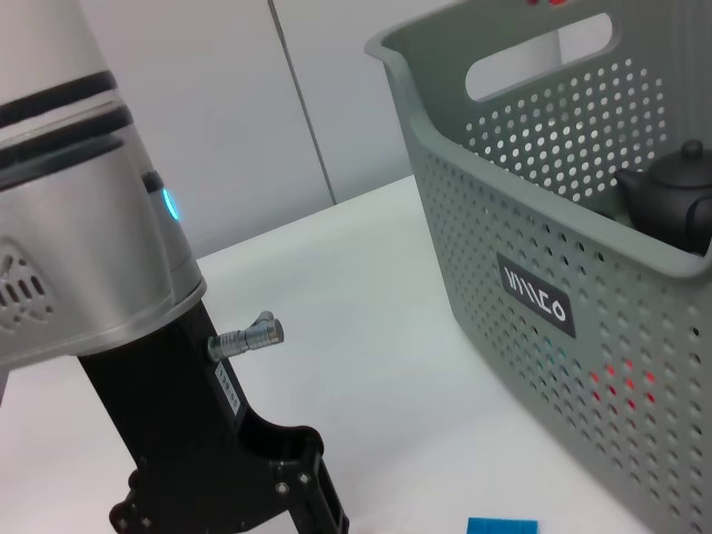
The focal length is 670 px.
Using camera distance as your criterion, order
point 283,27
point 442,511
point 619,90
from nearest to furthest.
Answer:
point 442,511, point 619,90, point 283,27

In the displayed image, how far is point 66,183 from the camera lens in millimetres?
197

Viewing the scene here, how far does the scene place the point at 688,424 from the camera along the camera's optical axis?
225 millimetres

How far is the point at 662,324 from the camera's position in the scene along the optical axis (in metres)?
0.212

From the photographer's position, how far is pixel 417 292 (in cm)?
50.1

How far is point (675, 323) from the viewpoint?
0.677 ft

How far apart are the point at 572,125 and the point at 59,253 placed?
35.5 cm

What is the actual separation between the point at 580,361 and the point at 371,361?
19.4cm

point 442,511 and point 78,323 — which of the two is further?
point 442,511

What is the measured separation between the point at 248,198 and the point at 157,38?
0.166 metres

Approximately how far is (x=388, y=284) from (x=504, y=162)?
132mm

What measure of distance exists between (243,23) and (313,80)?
0.080 meters

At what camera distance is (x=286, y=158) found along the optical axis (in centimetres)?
66.0

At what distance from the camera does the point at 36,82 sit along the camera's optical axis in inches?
7.57

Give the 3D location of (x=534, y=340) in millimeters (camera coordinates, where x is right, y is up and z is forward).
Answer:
(78, -32, 308)

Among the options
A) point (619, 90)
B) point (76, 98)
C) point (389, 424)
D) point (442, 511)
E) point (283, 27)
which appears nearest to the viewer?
point (76, 98)

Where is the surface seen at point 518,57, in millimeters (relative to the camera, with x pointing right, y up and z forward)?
(159, 217, 691)

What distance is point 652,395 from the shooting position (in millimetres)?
236

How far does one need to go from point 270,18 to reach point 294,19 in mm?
21

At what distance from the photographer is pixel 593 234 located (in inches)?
8.33

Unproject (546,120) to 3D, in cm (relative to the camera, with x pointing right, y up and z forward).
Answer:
(12.1, 9.9, 44.7)

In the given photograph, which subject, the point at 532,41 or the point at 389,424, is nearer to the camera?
the point at 389,424

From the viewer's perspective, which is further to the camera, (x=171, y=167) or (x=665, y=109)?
(x=171, y=167)
